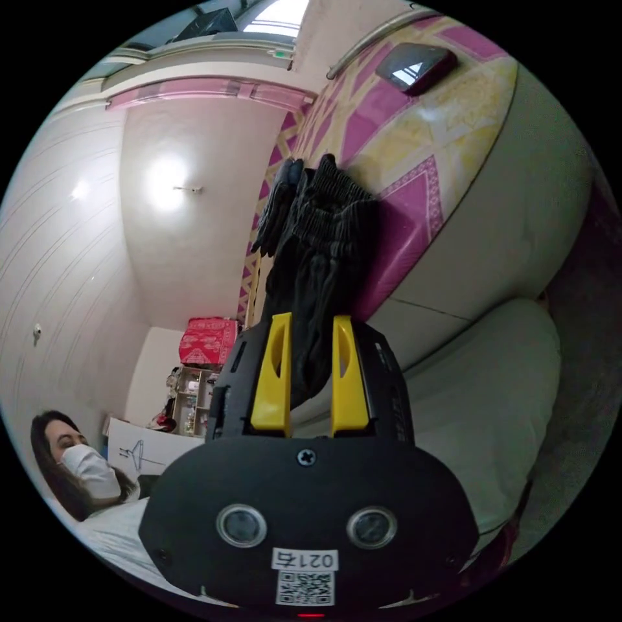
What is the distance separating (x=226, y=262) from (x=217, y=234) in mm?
532

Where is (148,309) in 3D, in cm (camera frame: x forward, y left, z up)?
(319.7, 374.8, 16.6)

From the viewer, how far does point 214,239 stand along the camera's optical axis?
244.6 cm

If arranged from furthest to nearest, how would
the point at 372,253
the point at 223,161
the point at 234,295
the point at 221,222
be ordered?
the point at 234,295 > the point at 221,222 > the point at 223,161 > the point at 372,253

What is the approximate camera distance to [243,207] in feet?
7.05

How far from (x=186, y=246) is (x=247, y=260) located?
105.3cm

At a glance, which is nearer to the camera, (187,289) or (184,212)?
(184,212)

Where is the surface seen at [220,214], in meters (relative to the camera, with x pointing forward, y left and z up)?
(2.166, 1.292, 1.441)

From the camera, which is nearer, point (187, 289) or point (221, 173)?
point (221, 173)

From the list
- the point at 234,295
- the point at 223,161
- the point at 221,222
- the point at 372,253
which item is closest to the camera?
the point at 372,253

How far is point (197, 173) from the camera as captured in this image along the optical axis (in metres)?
1.63

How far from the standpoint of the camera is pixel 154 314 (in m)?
3.35

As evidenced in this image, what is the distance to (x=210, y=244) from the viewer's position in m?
2.50

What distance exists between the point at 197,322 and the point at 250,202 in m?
2.79

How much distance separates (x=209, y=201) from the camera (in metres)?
1.98

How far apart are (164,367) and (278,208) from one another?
4.29m

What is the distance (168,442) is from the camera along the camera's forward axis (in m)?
1.89

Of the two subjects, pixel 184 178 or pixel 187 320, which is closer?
pixel 184 178

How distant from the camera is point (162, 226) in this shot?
2045mm

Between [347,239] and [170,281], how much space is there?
3.87 m

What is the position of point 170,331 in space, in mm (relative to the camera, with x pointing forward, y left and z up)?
(3711, 3481, -364)

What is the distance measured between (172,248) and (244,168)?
175.0 centimetres

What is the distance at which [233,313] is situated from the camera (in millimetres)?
3788
